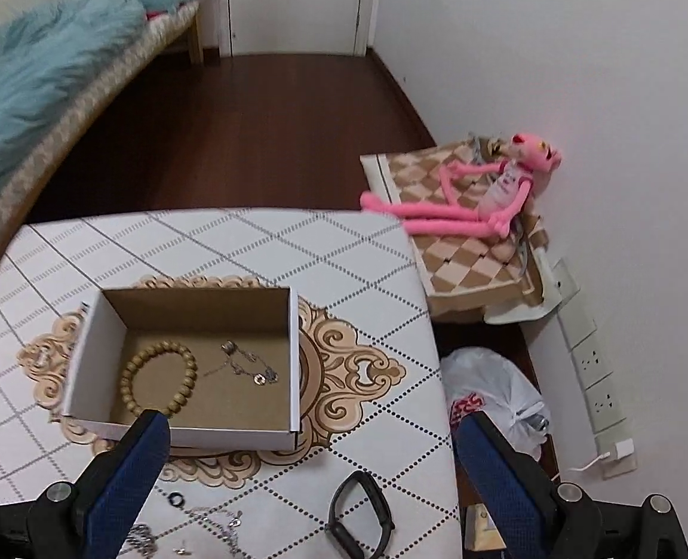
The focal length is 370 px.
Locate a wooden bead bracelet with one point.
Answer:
[159,377]

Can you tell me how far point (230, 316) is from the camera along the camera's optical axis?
0.314 metres

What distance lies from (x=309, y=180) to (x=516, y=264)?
722 millimetres

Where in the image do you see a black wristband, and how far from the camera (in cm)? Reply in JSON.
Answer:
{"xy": [358, 516], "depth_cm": 24.9}

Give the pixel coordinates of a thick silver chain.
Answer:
[141, 539]

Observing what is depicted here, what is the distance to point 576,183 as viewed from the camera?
23.87 inches

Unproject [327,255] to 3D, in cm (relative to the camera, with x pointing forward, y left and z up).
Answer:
(40.9, 1.8, 2.6)

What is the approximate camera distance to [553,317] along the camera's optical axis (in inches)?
27.16

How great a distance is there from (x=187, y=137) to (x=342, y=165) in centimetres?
63.7

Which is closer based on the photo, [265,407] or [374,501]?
[374,501]

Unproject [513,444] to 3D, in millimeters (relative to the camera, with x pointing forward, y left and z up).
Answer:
(576, -319, -293)

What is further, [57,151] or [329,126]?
[329,126]

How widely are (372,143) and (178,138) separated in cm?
77.4

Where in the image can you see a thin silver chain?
[251,368]

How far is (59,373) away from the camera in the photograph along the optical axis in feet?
0.918

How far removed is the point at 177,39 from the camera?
174.6 centimetres

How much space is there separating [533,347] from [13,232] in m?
1.140

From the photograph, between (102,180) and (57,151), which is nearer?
(57,151)

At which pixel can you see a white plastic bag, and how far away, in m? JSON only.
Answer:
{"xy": [495, 401], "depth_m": 0.608}

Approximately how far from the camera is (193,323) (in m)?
0.318

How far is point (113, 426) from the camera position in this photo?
206 mm

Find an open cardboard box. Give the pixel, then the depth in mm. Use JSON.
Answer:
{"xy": [94, 360], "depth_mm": 248}

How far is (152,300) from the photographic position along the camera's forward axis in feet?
0.941
